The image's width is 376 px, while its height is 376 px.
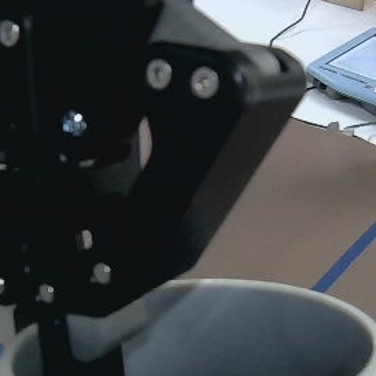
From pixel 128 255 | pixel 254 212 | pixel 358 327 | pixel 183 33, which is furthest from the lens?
pixel 254 212

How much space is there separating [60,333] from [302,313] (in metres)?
0.07

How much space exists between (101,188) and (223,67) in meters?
0.05

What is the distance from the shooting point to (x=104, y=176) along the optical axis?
152mm

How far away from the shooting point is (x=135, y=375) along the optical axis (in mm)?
193

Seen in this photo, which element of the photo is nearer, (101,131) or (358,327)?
(101,131)

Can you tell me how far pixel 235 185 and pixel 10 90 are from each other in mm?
60

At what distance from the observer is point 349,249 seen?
52.1 cm

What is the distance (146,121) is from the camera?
150 millimetres

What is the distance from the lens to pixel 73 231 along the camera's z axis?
0.16 m

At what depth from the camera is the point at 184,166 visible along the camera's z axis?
5.30 inches

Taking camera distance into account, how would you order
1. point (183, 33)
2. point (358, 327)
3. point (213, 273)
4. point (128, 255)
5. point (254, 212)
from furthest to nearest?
point (254, 212) → point (213, 273) → point (358, 327) → point (128, 255) → point (183, 33)

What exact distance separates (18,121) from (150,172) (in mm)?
39

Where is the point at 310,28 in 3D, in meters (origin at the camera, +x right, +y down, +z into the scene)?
(0.221, -0.288, 1.155)

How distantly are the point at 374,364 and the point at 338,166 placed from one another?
0.48 meters

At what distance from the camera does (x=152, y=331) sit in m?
0.19

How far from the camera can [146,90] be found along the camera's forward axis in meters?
0.14

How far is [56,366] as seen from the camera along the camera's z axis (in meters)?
0.17

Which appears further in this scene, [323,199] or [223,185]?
[323,199]

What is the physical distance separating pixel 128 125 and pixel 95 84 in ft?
0.04

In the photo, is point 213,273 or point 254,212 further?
point 254,212

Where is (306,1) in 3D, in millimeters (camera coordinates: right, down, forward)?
(231, -363, 1253)

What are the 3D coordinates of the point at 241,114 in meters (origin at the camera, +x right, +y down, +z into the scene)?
(0.011, -0.014, 0.124)
